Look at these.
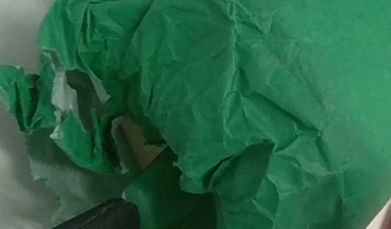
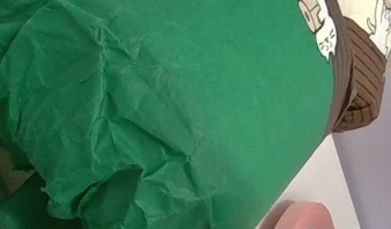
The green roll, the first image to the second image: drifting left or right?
left
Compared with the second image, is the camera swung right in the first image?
no
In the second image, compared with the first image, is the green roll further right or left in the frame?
left
